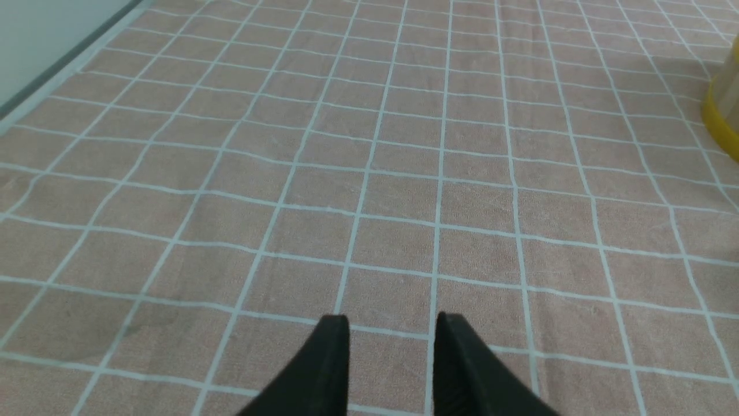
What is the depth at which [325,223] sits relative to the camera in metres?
0.296

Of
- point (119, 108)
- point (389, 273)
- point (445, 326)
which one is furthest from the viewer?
point (119, 108)

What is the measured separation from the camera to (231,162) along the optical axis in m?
0.329

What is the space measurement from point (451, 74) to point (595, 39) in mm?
185

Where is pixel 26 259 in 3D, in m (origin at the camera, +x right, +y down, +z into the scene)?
(-0.172, 0.022, 0.259)

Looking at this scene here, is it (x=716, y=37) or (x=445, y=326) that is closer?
(x=445, y=326)

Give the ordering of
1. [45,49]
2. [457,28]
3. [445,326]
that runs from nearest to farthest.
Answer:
[445,326] → [45,49] → [457,28]

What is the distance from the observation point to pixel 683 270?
0.967 feet

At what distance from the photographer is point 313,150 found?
347 mm

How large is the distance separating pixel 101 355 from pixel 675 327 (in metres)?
0.271

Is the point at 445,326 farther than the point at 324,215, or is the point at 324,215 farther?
the point at 324,215

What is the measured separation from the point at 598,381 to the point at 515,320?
45mm

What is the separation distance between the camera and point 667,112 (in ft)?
1.399

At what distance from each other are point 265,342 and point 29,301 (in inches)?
4.39

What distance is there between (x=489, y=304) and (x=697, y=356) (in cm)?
10.1

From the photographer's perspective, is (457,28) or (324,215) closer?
(324,215)

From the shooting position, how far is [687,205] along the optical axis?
338 mm

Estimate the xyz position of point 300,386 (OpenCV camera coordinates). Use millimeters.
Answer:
(-12, 28, 84)

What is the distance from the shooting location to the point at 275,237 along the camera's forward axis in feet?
0.932

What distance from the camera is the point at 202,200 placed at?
30.1cm

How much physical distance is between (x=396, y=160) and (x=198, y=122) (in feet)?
0.456

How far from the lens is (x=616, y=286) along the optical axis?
280 mm

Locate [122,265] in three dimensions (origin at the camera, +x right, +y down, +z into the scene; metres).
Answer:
(-0.125, 0.025, 0.261)
